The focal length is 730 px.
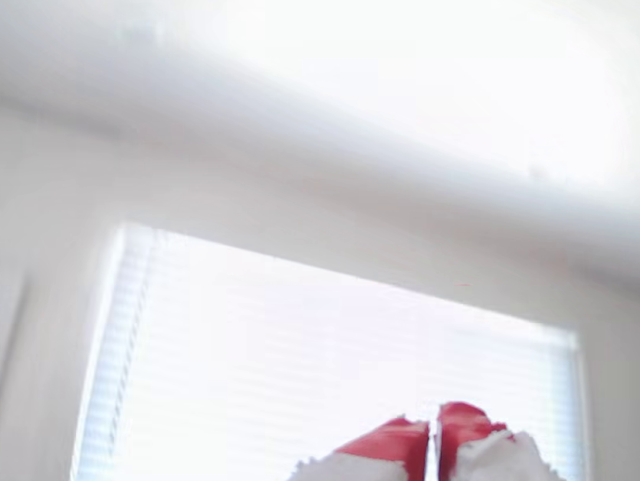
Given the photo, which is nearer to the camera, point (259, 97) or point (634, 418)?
point (259, 97)

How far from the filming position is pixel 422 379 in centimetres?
237.0

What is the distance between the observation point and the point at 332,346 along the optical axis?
2324mm

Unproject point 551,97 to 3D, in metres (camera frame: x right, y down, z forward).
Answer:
(0.657, -0.418, 1.977)

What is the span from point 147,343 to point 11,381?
452mm

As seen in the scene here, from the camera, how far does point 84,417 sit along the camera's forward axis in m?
1.95

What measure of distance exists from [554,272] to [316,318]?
1.06 meters

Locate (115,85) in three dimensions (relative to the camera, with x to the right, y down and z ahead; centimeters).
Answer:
(-65.5, -49.7, 218.5)

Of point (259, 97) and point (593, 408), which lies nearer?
point (259, 97)

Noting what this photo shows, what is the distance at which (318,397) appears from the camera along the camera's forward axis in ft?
7.29

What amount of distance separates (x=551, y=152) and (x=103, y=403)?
1.56 m

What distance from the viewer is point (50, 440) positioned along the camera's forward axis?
6.166 feet

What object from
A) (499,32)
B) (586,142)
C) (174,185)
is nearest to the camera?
(499,32)

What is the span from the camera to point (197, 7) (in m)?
1.88

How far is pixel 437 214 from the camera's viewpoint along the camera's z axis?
8.422 ft

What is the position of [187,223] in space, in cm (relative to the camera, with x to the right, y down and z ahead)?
(-43.8, -5.8, 237.0)

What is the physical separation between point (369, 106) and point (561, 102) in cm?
56.7

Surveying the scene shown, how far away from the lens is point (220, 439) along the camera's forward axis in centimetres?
205.8

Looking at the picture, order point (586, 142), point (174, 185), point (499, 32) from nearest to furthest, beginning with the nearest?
point (499, 32), point (586, 142), point (174, 185)

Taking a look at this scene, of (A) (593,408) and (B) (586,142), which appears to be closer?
(B) (586,142)

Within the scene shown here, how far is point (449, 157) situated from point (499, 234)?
47.9cm

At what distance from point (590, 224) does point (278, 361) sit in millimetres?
1200

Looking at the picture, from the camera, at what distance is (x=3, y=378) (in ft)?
6.30
